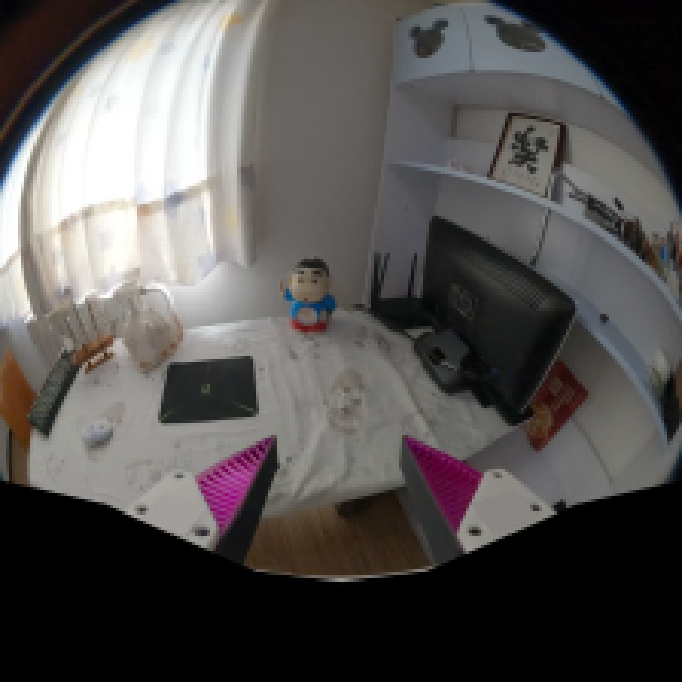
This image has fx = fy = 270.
monitor pixel:
(491, 305)
deeper object, the desk seen at (305, 458) vs the point at (220, 196):
The point at (220, 196)
the black mat distance from lens:
60.0 centimeters
camera-to-figurine distance:
71.7 centimeters
